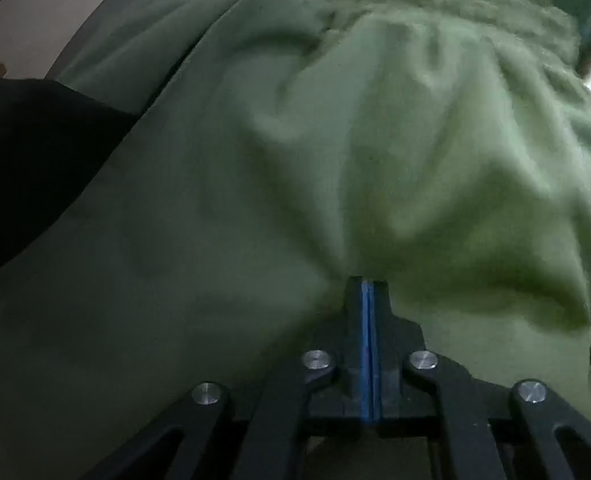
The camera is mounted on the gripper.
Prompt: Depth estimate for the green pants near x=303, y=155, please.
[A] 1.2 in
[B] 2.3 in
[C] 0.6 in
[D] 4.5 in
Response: D

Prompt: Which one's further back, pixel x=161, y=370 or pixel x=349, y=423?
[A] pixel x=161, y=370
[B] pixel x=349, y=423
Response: A

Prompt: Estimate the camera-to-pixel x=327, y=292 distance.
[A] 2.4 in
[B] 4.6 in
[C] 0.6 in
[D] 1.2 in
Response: B

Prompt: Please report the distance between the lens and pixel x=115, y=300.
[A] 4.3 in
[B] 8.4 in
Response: A

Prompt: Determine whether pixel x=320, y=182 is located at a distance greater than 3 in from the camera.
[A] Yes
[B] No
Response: A

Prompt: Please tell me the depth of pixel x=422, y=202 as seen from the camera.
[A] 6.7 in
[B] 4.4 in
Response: B

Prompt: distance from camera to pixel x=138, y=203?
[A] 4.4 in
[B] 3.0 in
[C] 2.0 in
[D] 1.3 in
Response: A

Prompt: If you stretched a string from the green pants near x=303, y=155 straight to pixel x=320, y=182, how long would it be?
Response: 0.4 in

